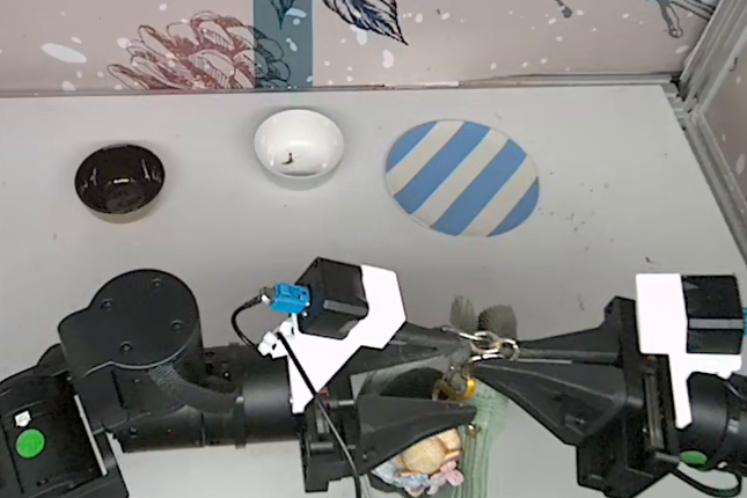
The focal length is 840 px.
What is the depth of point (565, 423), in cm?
49.7
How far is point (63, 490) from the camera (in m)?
0.443
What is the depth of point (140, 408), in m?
0.437
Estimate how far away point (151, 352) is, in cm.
40.8
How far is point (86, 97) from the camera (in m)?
1.255
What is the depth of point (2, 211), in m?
1.104
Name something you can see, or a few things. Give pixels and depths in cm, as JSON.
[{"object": "white ceramic bowl", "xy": [299, 148], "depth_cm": 113.7}, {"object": "black glazed bowl", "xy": [119, 183], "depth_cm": 108.3}, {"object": "blue striped plate", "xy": [460, 177], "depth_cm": 112.7}]
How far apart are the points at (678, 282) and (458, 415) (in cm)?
14.0
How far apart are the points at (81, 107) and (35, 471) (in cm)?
84.6
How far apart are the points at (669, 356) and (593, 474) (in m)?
0.099
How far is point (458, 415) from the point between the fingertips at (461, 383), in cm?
2.7
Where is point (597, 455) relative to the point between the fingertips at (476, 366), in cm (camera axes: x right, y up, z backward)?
6.6, -4.8, 1.2
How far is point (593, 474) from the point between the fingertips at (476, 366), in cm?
8.6
